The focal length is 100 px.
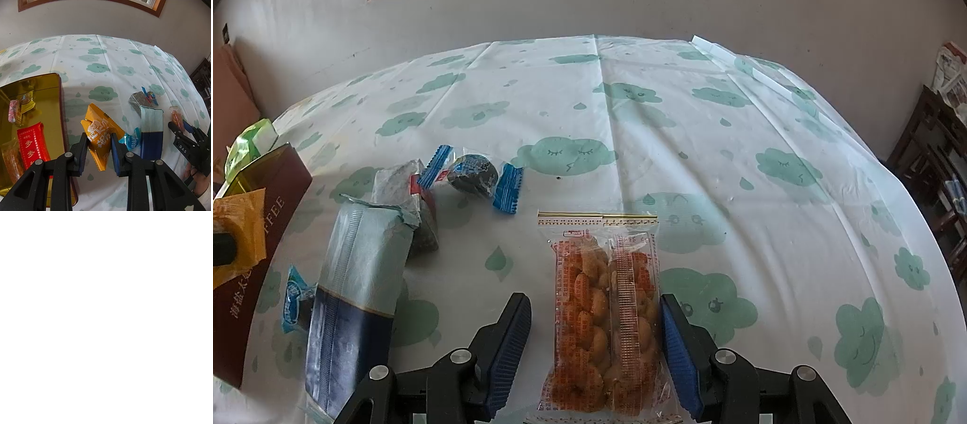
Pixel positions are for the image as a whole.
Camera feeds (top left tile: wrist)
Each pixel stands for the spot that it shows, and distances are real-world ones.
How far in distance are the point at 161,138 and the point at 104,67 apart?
0.777 ft

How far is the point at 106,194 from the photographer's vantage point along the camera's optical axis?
0.129 m

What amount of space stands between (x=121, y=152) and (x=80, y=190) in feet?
0.434

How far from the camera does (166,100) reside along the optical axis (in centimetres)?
27.3

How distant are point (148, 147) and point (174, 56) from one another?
67.52 inches

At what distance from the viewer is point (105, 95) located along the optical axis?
0.764 feet

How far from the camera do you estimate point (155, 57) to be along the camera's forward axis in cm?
41.8

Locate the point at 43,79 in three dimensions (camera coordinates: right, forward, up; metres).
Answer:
(-0.128, 0.178, 0.057)

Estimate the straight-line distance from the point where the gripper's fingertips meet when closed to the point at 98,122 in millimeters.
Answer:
34

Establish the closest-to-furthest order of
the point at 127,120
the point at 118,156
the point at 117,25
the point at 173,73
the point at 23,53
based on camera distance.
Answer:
the point at 118,156, the point at 127,120, the point at 23,53, the point at 173,73, the point at 117,25

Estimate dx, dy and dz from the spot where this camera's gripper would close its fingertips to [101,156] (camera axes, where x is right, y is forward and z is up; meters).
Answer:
(0.004, -0.035, -0.011)

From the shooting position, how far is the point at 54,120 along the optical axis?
180 millimetres

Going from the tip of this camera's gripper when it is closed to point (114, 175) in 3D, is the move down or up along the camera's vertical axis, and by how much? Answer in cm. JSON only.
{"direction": "down", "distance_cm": 8.7}

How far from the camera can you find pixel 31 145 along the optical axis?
13.1 cm

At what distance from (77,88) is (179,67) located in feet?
2.009

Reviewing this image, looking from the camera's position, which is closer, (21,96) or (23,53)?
(21,96)

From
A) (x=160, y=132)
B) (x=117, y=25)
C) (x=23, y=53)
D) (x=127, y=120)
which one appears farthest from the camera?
(x=117, y=25)

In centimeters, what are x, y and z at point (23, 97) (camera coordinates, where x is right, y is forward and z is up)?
(-17.4, 16.0, 2.0)

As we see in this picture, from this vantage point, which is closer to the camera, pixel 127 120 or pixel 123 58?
pixel 127 120

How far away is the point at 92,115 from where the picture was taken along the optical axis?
0.107 meters

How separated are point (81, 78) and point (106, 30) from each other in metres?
0.995

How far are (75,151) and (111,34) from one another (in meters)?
1.207

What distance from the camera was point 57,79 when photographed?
18.7 centimetres

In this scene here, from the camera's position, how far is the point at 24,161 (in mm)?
113

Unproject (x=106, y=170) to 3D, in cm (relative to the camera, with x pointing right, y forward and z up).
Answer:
(0.3, 15.4, -11.7)

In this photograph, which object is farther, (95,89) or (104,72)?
(104,72)

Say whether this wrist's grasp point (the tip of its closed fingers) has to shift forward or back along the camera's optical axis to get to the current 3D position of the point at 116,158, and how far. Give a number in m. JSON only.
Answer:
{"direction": "back", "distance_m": 0.054}
